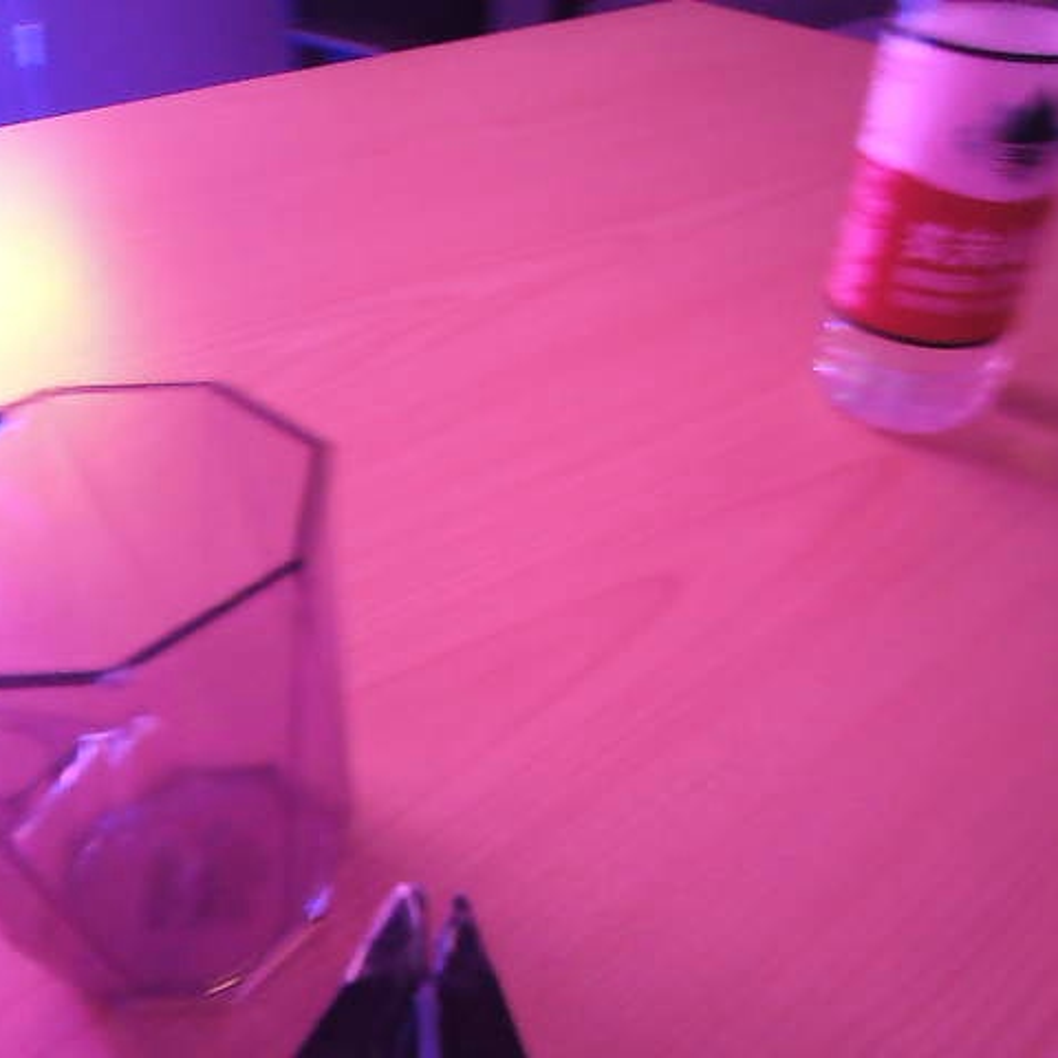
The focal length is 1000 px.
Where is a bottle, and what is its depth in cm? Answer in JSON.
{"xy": [986, 87], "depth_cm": 28.8}
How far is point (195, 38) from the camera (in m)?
1.73
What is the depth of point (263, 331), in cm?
42.1
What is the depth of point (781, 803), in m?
0.24
